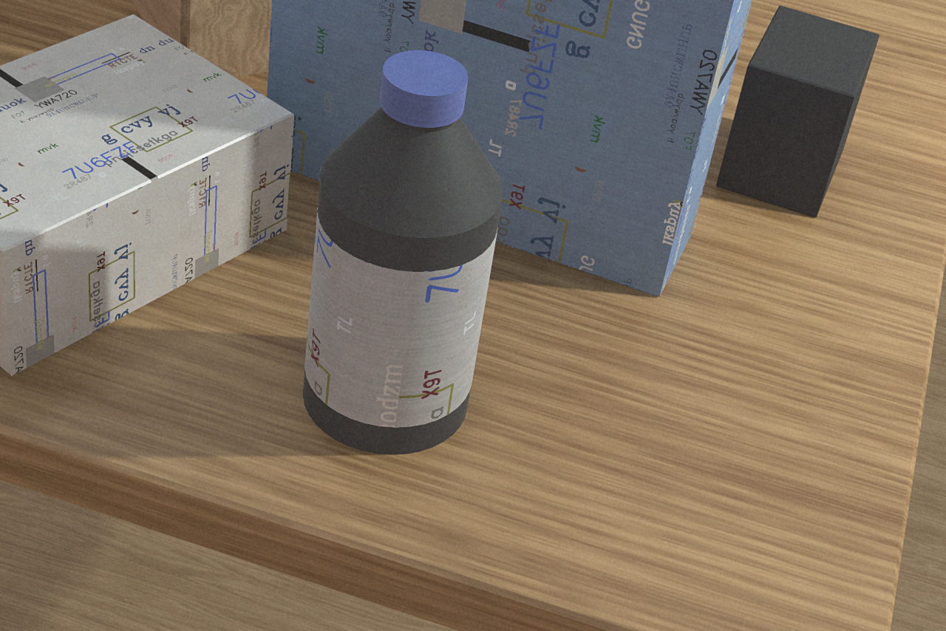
A string stretched from the spot at pixel <590, 572> to the bottle at <401, 265> would measure 13.5 centimetres.
A string stretched from the box at <796, 110> to the spot at pixel <344, 559> would measure 32.1 centimetres.
A string stretched from the spot at pixel <601, 50> to the spot at pixel <17, 479> would measure 29.3 centimetres.
A string stretched from the spot at pixel <626, 33> to the spot at pixel <565, 228> would measure 10.4 centimetres.
